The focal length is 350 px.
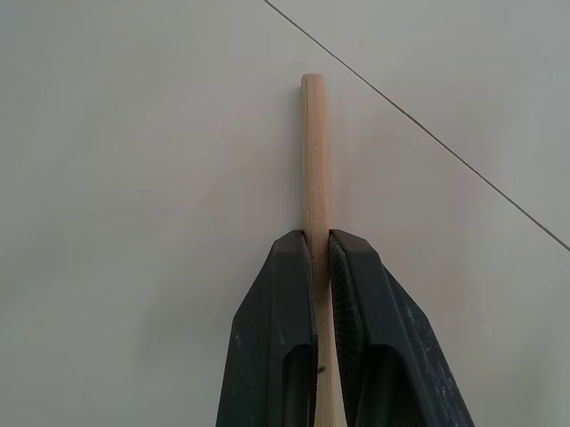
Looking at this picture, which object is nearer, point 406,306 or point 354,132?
point 406,306

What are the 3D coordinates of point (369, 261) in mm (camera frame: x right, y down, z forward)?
(18, 10, 75)

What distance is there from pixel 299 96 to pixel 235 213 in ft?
0.147

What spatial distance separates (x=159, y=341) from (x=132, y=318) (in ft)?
0.033

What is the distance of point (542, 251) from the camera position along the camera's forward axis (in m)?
0.121

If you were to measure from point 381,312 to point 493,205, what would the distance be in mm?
82

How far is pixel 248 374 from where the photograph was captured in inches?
2.27

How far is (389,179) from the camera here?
4.50 inches

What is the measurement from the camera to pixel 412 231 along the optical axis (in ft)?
0.367

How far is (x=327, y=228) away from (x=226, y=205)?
3.1 cm

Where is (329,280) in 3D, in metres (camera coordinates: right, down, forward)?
(0.012, 0.017, 0.094)

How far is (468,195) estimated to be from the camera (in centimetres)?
11.9

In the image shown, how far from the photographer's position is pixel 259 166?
0.108 m

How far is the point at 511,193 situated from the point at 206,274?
0.355 feet

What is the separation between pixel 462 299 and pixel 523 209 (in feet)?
0.138

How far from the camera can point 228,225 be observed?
0.340ft

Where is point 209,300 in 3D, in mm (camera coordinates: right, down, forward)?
(-22, 24, 100)

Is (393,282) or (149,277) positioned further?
(149,277)

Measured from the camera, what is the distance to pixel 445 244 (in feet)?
0.372

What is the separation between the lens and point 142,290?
0.099m
